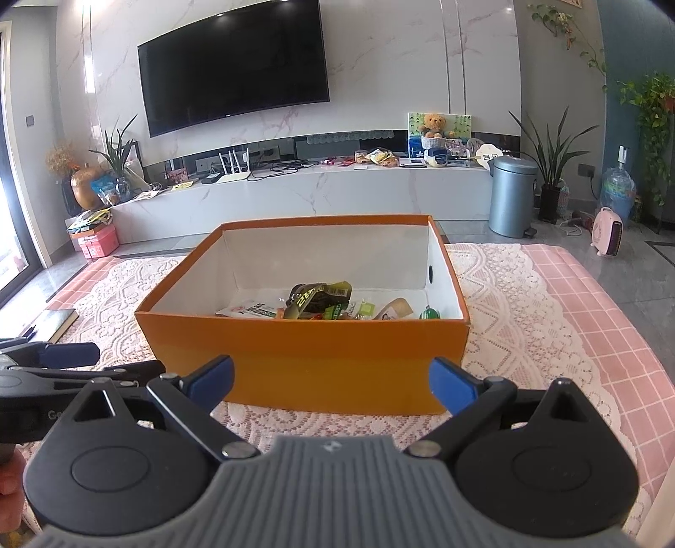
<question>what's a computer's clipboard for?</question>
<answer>it temporarily holds whatever you've copied or cut so you can paste it somewhere else.</answer>
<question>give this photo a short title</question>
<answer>gripper facing an open box in a living room</answer>
<question>Tell me the distance from the viewpoint to point (325, 44). (in centimetres) Digits only.</question>
<answer>141</answer>
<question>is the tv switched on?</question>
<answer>no, the screen is just dark.</answer>
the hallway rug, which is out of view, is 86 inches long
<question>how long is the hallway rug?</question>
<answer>86 inches</answer>
<question>Along the viewing direction, how far away is the grey bin at pixel (512, 194), in centimetres? Digits only.</question>
<answer>136</answer>
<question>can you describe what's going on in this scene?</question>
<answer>a black gripper with blue pads is pointed at an open orange and white box holding a few small items, set on a lace cloth. behind it is a living room with a big tv on a marble-look wall, a long white ledge full of odds and ends, and several plants.</answer>
<question>Identify the one closer to the camera: point (459, 76) or point (281, 264).</question>
<answer>point (281, 264)</answer>
